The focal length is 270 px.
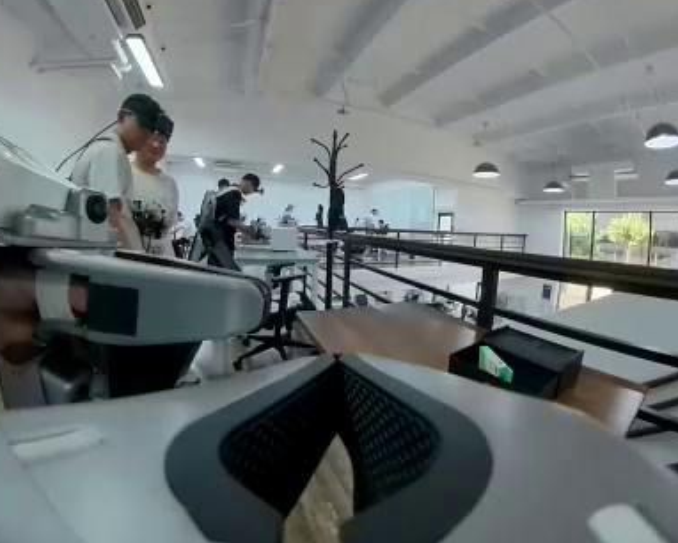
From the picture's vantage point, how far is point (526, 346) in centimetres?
61.7

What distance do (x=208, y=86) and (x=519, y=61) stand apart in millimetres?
4996

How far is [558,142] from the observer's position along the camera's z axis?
14.053ft

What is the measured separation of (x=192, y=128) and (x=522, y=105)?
588.1cm

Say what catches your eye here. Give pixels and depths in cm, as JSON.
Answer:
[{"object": "container", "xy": [552, 362], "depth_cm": 52.1}]

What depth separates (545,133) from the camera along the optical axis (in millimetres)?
4177

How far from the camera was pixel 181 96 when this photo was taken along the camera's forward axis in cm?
364.9

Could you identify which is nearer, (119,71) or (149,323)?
(149,323)

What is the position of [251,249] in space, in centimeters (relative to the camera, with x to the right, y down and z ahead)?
(-93.5, -22.2, 278.3)

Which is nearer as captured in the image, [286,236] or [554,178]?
[286,236]

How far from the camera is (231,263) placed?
1.945 m

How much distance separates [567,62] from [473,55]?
145.8 cm

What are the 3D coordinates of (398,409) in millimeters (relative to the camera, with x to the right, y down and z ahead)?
(18, 44, 82)

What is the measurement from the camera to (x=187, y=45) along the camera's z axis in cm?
253.0

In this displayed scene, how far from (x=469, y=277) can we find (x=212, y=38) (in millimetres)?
5709

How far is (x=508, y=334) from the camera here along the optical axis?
2.299 feet

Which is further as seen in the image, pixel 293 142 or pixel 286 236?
pixel 293 142

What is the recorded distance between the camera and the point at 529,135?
4.297 metres
